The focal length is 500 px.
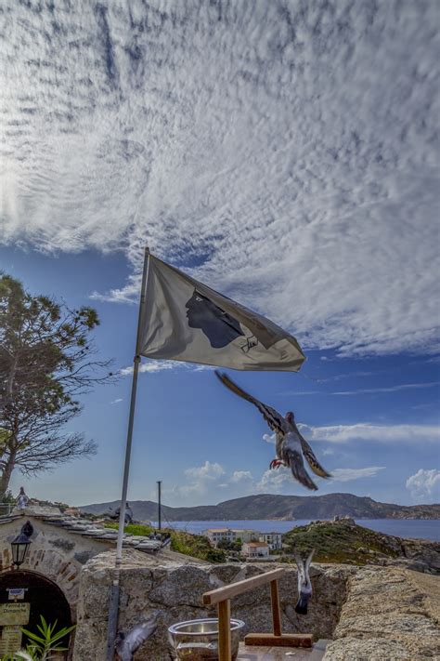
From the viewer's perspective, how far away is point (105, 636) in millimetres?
3887

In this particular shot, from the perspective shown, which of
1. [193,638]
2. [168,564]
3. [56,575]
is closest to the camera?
[193,638]

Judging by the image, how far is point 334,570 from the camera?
412 cm

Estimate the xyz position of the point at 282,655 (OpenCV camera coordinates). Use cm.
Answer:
(31, 163, 250)

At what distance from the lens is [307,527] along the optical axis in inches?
273

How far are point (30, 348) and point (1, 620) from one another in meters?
8.00

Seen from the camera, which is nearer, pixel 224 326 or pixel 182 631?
pixel 182 631

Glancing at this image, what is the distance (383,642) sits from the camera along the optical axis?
7.00ft

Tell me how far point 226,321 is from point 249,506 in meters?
7.04

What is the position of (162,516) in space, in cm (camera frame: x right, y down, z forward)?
(-165, 535, 1438)

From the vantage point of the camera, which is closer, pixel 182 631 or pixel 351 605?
pixel 182 631

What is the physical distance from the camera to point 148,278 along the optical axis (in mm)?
5102

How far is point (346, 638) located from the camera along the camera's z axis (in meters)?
2.29

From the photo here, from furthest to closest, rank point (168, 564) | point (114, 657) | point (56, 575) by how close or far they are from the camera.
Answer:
point (56, 575) > point (168, 564) > point (114, 657)

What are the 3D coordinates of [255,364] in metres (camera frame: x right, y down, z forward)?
(0.36, 0.34, 5.01)

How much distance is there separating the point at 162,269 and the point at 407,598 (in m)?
3.54

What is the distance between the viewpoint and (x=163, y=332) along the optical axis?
16.3ft

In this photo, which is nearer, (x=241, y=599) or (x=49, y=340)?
(x=241, y=599)

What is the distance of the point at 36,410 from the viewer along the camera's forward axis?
15.6 metres

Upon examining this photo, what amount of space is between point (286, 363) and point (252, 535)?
5.34 metres

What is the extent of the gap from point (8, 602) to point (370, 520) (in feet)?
20.1

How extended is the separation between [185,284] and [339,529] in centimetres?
412

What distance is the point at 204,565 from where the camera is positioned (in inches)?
170
